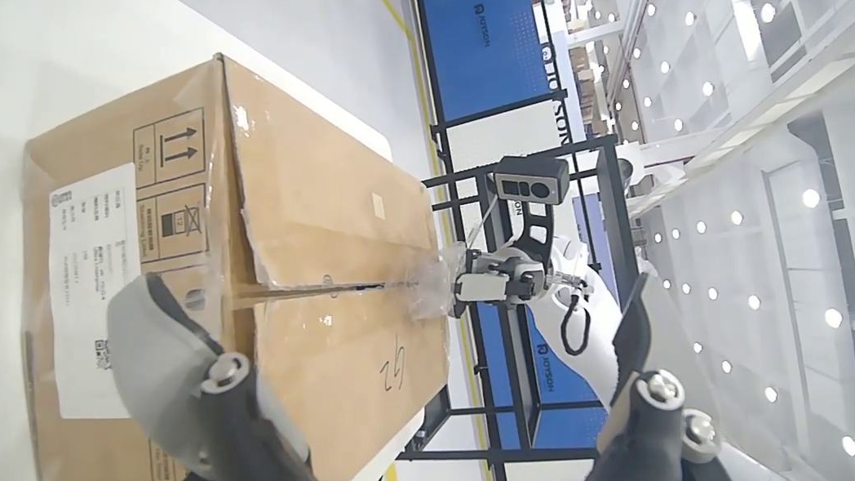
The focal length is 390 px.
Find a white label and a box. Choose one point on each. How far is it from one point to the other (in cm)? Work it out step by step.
White label: at (93, 224), depth ≈ 19.9 cm
Box: at (205, 179), depth ≈ 17.9 cm
Difference in the image plane ≈ 7.9 cm
Depth difference = 19.9 - 17.9 = 2.0 cm
Total distance = √(difference in the image plane² + depth difference²) = √(7.9² + 2.0²) = 8.1 cm
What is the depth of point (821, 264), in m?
3.78
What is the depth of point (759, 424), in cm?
422.1
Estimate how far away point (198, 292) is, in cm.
17.6
